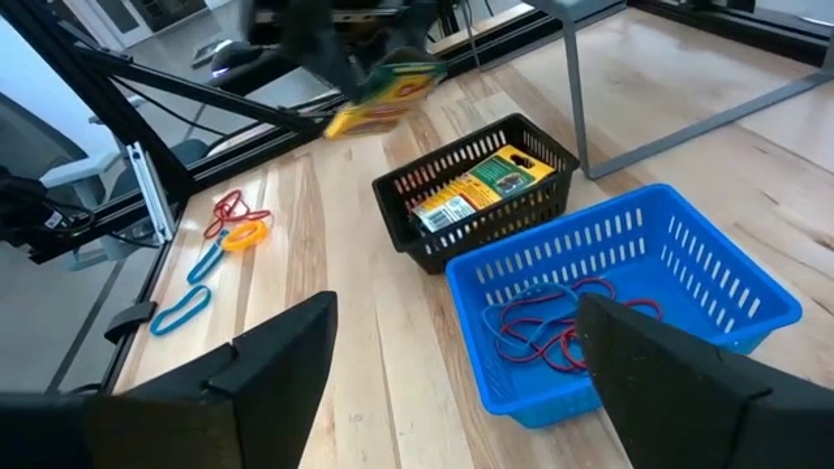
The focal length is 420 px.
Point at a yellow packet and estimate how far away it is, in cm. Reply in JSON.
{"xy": [511, 170], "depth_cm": 37.7}
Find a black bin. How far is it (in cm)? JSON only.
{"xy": [404, 188], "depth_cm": 40.8}
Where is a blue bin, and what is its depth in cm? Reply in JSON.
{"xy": [641, 241], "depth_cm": 29.1}
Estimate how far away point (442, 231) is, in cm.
32.1
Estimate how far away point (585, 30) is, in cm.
60.0
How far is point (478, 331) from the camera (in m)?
0.263
